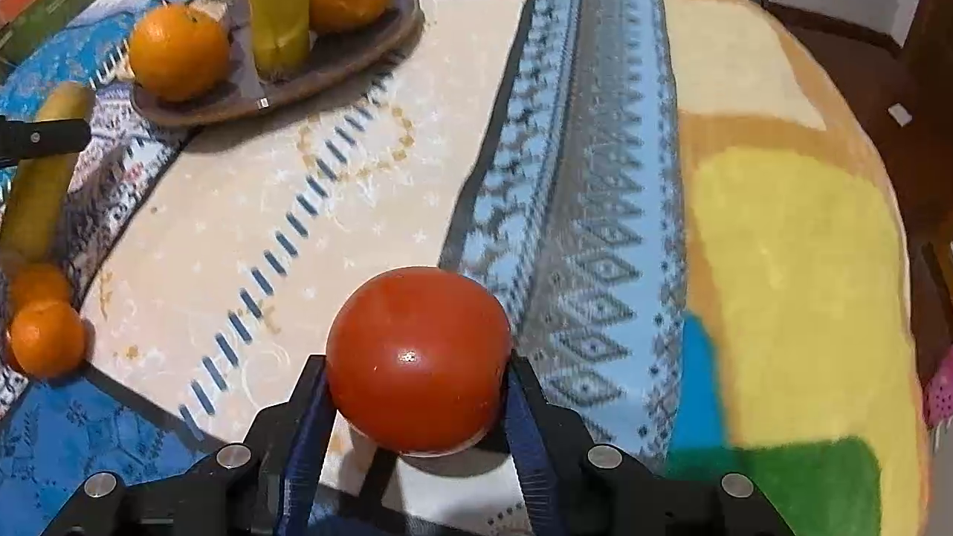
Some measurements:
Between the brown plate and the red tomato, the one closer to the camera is the red tomato.
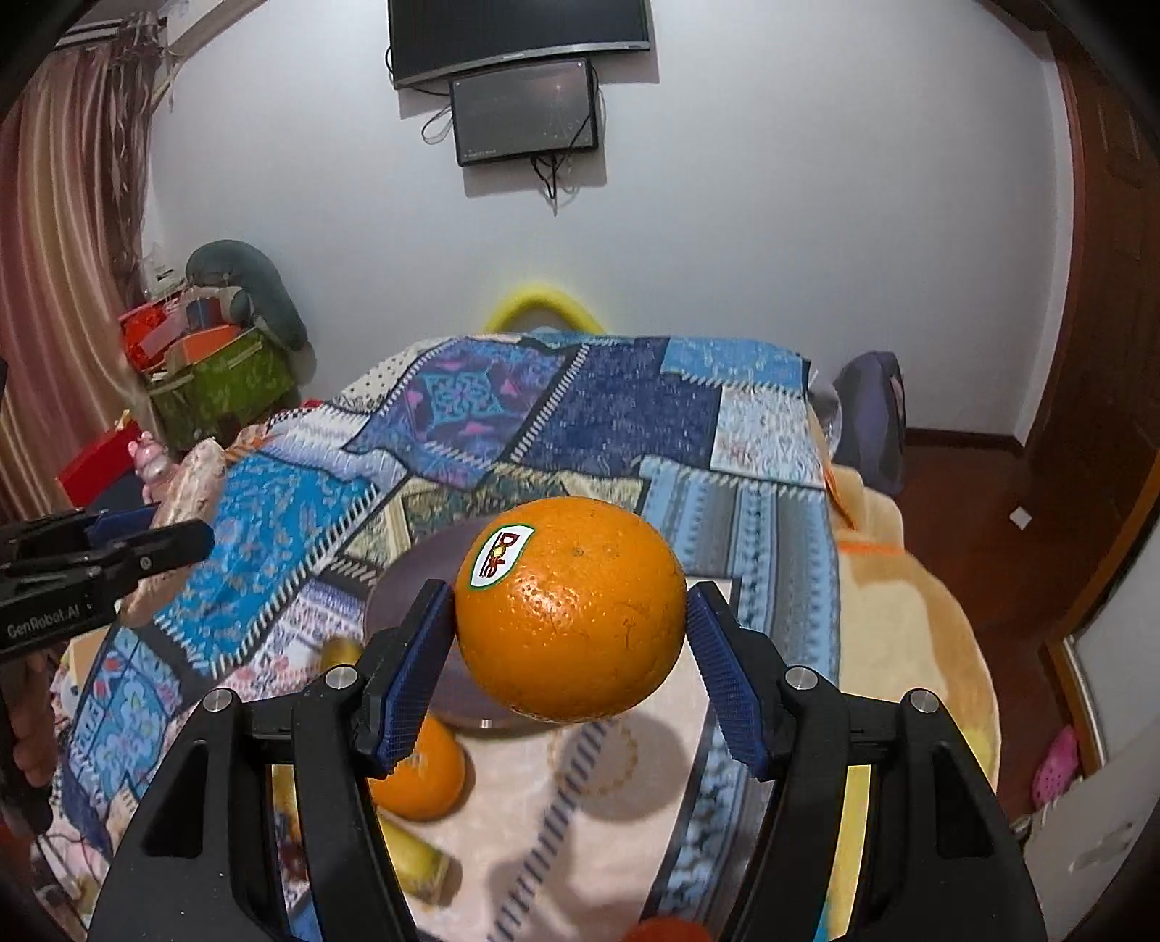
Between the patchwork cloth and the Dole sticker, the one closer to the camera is the Dole sticker.
